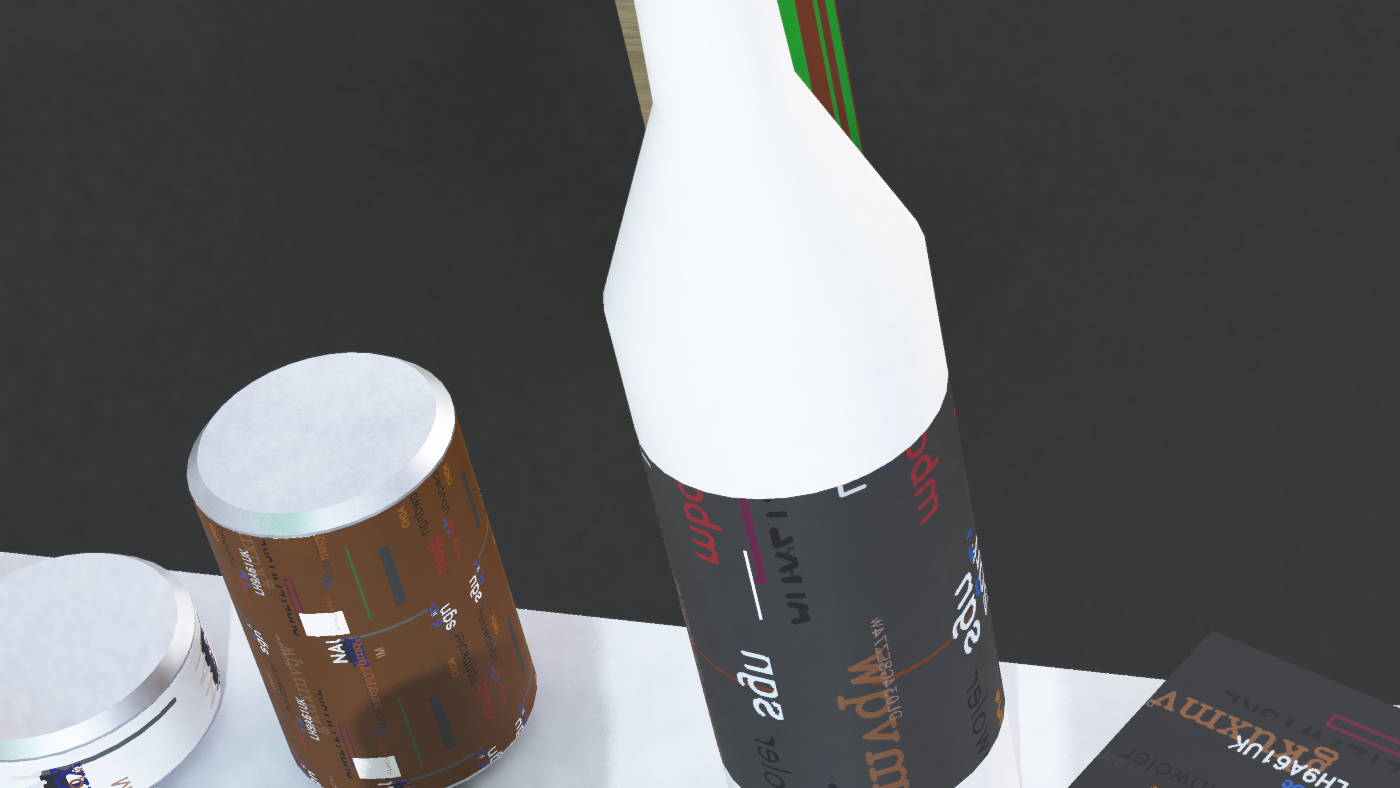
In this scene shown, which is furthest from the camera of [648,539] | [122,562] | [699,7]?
[648,539]

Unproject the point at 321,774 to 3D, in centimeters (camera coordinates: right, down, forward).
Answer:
(-10.7, 10.7, 85.2)

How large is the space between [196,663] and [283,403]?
9.9 centimetres

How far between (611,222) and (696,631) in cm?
171.0

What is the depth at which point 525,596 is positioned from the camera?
2.113m

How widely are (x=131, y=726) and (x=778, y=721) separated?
213 millimetres

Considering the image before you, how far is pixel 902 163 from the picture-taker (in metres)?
2.431

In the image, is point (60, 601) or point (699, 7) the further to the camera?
point (60, 601)

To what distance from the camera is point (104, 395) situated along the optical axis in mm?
2389

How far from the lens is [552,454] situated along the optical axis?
7.311 ft

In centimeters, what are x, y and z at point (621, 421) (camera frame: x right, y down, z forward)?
(-5.8, 2.0, 224.3)

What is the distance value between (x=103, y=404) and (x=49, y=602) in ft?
4.959

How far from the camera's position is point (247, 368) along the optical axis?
93.76 inches

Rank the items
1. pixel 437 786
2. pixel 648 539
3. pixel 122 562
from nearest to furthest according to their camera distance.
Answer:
pixel 437 786
pixel 122 562
pixel 648 539

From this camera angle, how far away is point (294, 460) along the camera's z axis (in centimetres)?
80.3

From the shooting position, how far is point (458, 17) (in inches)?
107.68

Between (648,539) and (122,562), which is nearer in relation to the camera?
(122,562)

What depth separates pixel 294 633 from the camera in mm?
811

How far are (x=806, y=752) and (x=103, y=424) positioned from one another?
1.687 m

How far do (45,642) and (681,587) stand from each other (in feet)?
0.770

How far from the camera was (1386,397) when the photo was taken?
210.6cm

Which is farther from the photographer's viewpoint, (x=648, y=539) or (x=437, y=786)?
(x=648, y=539)

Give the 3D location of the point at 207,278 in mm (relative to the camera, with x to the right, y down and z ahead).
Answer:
(-405, -95, 2488)
